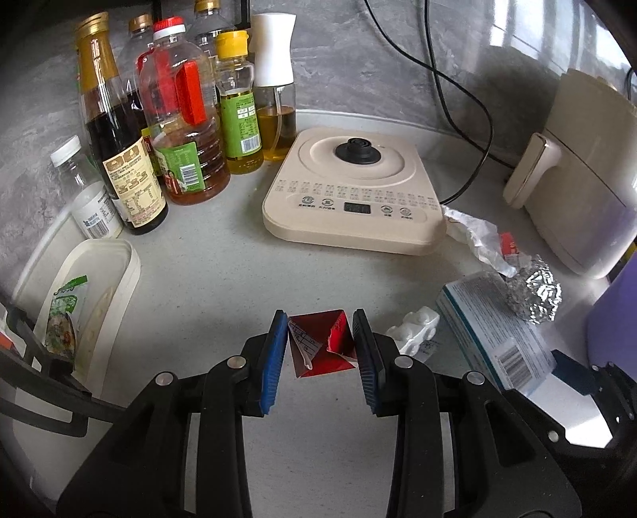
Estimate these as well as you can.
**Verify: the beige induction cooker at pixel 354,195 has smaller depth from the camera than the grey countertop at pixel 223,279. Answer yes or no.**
no

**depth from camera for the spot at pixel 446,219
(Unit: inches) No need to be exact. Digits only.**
8

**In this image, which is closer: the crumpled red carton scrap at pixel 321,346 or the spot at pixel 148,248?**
crumpled red carton scrap at pixel 321,346

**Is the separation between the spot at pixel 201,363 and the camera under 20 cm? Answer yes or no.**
yes

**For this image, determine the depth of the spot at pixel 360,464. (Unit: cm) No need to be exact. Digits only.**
11

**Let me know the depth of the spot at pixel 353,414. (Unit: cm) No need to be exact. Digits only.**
13

